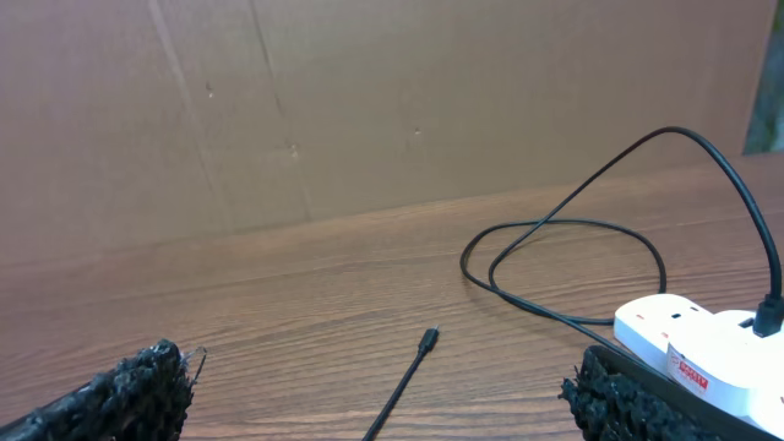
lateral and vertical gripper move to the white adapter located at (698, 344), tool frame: 8 inches to the right, then 4 inches down
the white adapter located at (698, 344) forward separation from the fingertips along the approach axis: 5 inches
